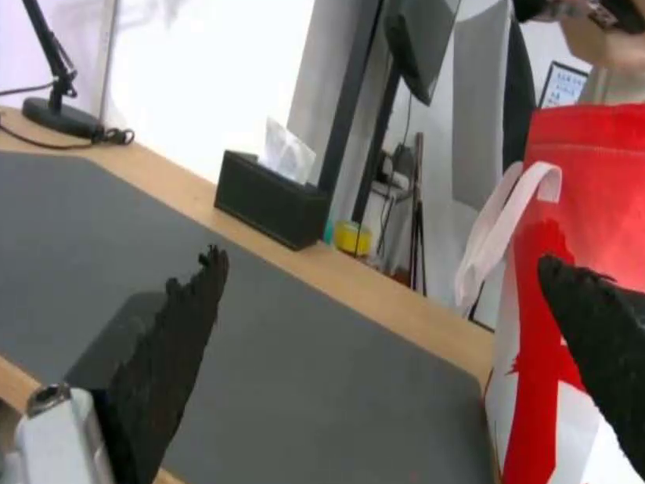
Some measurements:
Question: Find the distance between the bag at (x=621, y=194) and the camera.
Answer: 9.9 in

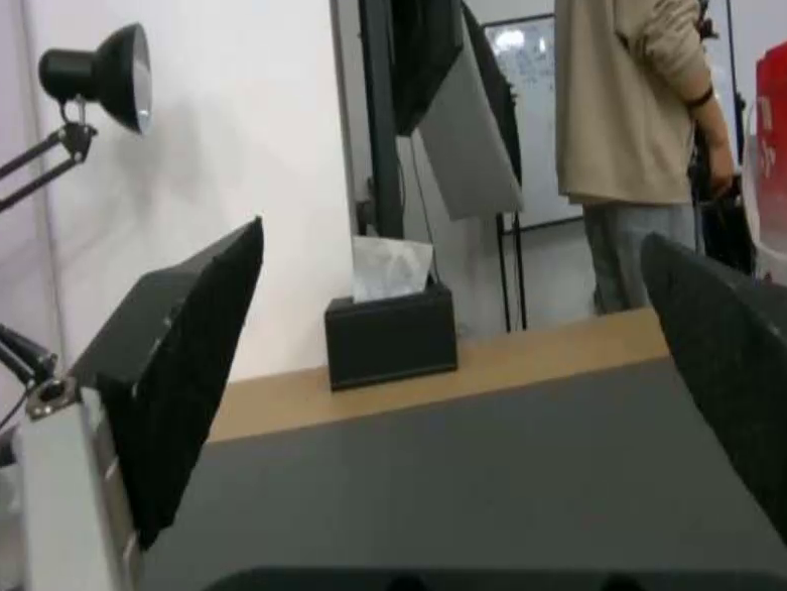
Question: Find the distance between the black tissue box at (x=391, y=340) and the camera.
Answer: 29.5 in

